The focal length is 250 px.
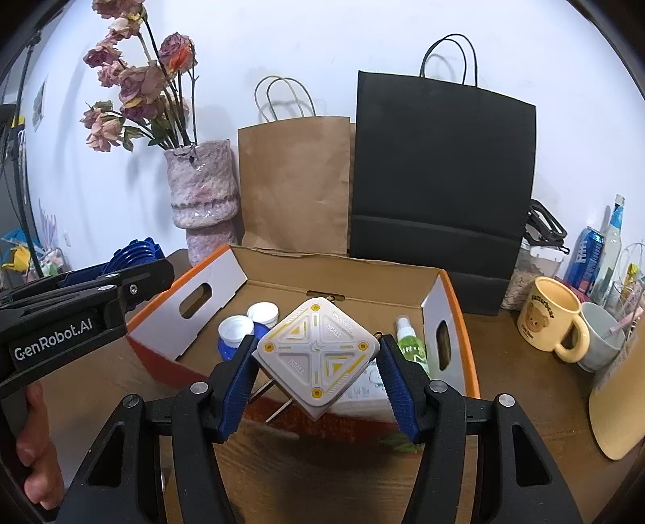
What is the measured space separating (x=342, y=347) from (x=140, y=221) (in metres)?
0.74

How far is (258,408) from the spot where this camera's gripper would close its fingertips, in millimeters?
93

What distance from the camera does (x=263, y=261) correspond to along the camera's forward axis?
373 millimetres

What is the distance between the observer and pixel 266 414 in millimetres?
172

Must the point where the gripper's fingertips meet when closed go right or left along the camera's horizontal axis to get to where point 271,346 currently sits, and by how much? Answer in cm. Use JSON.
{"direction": "left", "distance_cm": 2.0}

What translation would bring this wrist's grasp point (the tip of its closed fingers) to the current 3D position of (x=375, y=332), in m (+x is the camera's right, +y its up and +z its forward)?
(0.070, -0.038, 0.171)

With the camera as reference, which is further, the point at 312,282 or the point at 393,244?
the point at 312,282

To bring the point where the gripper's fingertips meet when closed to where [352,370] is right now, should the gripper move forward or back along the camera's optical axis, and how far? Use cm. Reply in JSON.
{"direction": "back", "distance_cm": 3.9}

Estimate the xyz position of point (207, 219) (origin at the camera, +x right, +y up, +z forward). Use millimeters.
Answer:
(-186, 90, 378)

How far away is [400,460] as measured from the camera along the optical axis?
0.16 meters

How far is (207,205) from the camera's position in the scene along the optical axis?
14.66 inches

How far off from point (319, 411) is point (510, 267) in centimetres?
34.3

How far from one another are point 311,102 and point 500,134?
29.9cm

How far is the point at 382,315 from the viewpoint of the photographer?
329 mm

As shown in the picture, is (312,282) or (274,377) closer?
(274,377)

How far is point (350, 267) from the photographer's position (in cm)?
33.7

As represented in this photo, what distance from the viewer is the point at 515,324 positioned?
0.956ft

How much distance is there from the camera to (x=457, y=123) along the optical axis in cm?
22.7

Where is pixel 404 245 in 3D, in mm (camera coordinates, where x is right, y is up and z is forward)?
(115, 37, 316)

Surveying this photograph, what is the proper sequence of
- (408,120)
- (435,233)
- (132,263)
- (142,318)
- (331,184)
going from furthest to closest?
(331,184), (435,233), (408,120), (142,318), (132,263)

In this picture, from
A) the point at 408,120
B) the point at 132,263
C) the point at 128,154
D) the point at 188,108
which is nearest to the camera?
the point at 132,263

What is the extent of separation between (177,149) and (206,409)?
0.40 meters

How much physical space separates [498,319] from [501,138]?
0.26 meters

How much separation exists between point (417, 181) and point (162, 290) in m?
0.29

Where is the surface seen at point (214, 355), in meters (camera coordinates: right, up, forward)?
(-0.123, -0.097, 0.262)

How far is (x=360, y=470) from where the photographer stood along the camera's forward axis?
15.3 centimetres

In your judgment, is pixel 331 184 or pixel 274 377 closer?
pixel 274 377
